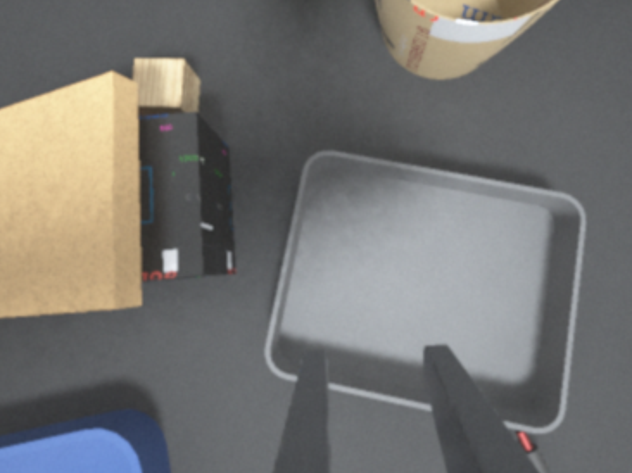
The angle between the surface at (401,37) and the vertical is 10 deg.
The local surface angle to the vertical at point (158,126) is 90 deg.
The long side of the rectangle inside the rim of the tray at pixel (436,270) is 150 millimetres.
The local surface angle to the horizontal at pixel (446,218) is 0 deg.
